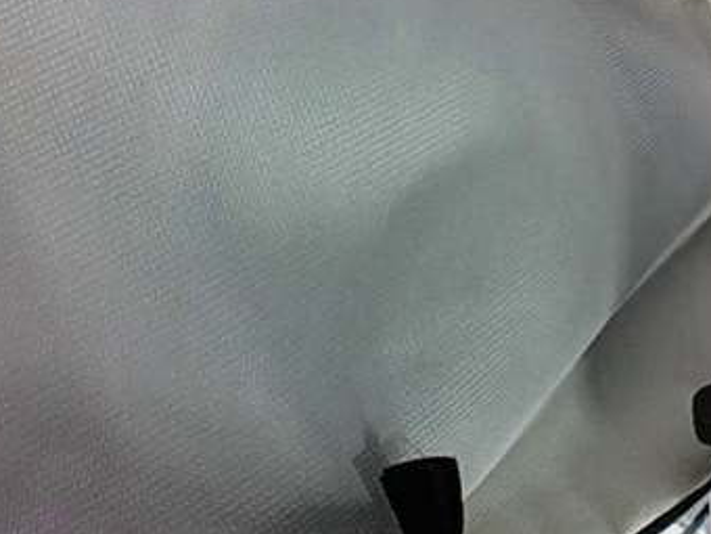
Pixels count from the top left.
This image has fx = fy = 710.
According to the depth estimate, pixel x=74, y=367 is 0.10 m from the camera.
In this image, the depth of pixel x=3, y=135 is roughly 0.09 m.
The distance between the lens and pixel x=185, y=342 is 0.11 m.
